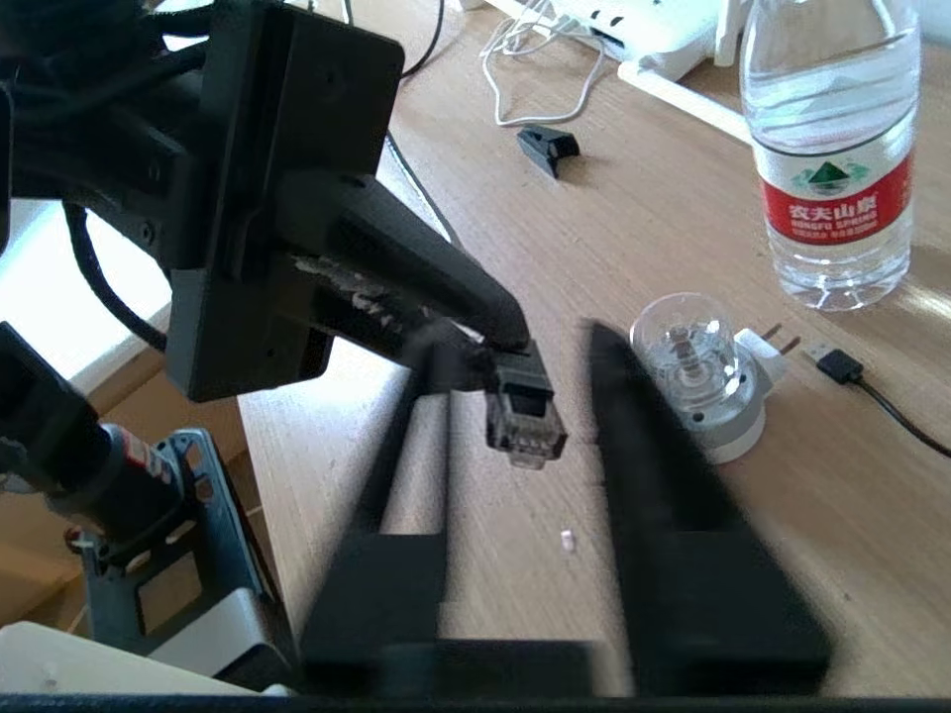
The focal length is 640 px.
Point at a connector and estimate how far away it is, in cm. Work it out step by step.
Location: (837, 364)
Opposite edges: (809, 346), (858, 379)
Span in the image = √((858 − 809)² + (379 − 346)²) = 59 px
Physical span ≈ 2.9 cm
Depth = focal length × physical span / span in the image = 640 × 2.9 / 59 = 31.5 cm
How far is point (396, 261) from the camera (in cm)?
14.9
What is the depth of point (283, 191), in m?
0.166
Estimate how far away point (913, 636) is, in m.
0.261
